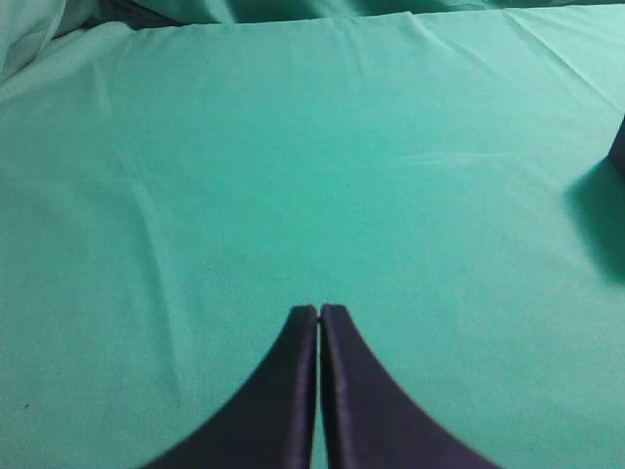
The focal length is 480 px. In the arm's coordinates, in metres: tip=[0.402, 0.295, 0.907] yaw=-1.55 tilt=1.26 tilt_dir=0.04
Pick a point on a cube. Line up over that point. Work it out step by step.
Cube: at (620, 147)
Where the gripper would land: below the image
Offset right in the image ≈ 0.222 m
Offset up in the image ≈ 0.246 m
Image right, in the arm's axes = (cos(yaw), sin(yaw)) = (cos(-1.55), sin(-1.55)) = (0.021, -1.000)
Image up, in the arm's axes = (-sin(yaw), cos(yaw)) = (1.000, 0.021)
Move = offset right × image right + offset up × image up = 0.222 × (0.021, -1.000) + 0.246 × (1.000, 0.021) = (0.251, -0.217) m
Goal = tip + move = (0.402, 0.295) + (0.251, -0.217) = (0.653, 0.078) m
Length of the move = √(0.251² + (-0.217)²) = 0.332 m
Lined up to begin with (within 0.02 m)? 0.332 ≥ 0.02, so no
